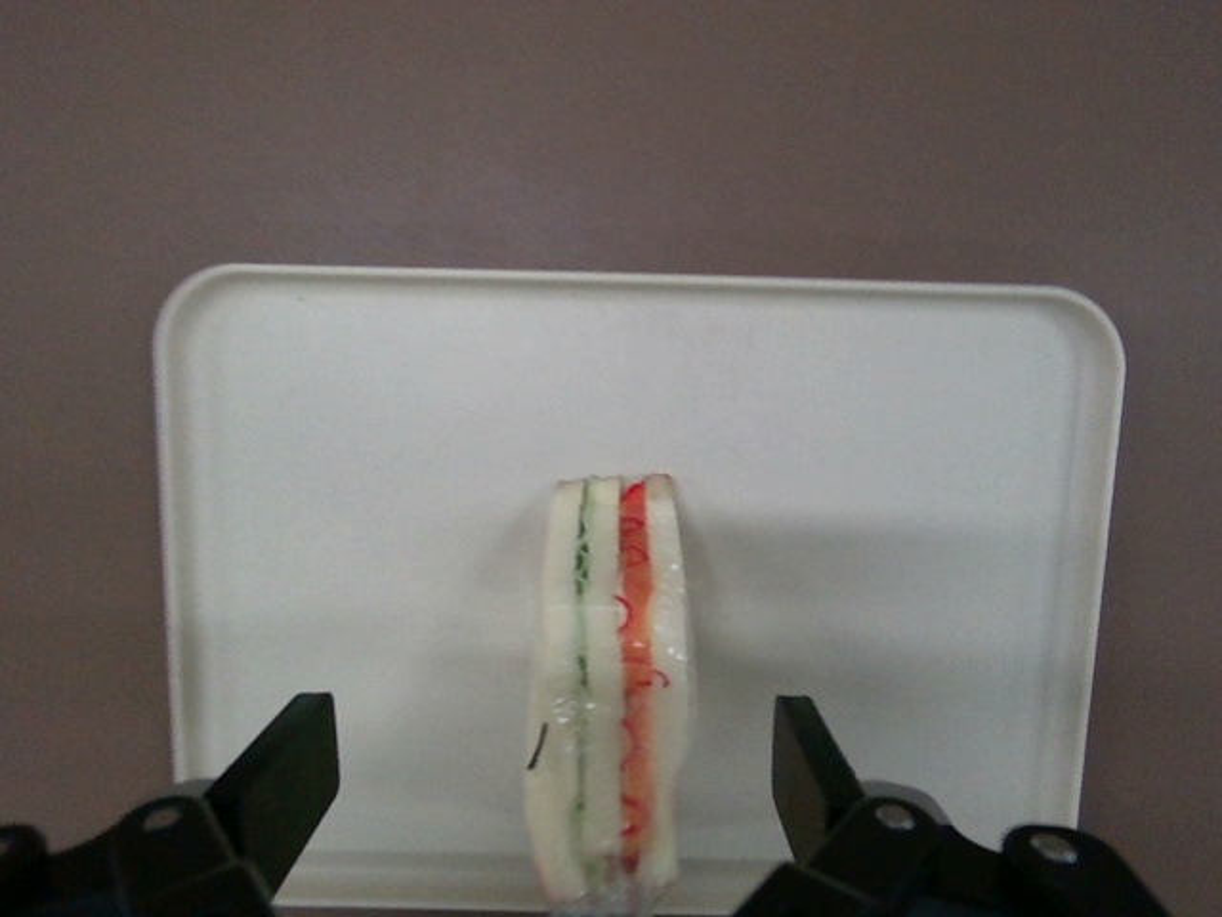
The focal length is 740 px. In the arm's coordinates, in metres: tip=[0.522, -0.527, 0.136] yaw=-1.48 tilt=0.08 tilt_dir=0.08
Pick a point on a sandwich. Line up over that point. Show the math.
Sandwich: pixel (615, 688)
Where the gripper would land: (578, 601)
Offset right in the image ≈ 0.012 m
Offset up in the image ≈ -0.023 m
Image right, in the arm's axes = (cos(yaw), sin(yaw)) = (cos(-1.48), sin(-1.48)) = (0.091, -0.996)
Image up, in the arm's axes = (-sin(yaw), cos(yaw)) = (0.996, 0.091)
Move = offset right × image right + offset up × image up = 0.012 × (0.091, -0.996) + (-0.023) × (0.996, 0.091) = (-0.022, -0.014) m
Target = tip + move = (0.522, -0.527) + (-0.022, -0.014) = (0.500, -0.541) m
Length of the move = √((-0.022)² + (-0.014)²) = 0.026 m
Lined up already (within 0.02 m)? 0.026 ≥ 0.02, so no
